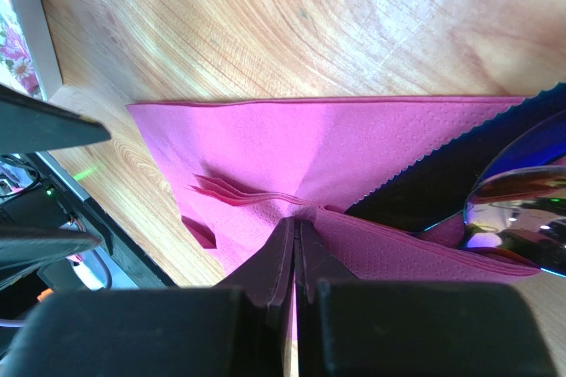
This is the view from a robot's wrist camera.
### If this image is rotated 90 degrees clockwise, would the utensils @ (551, 208) end up above or below the gripper?
Below

### Gripper's trailing side when heading for the utensils @ (551, 208), camera view: right or left?
Left

